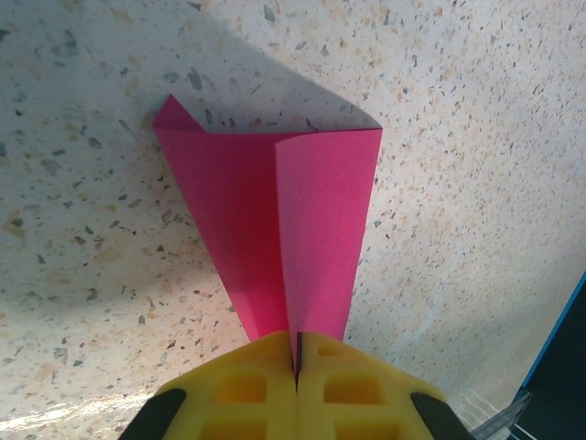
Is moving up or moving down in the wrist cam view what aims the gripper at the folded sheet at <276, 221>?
up

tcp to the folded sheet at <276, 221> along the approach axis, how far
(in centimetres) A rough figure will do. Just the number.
2

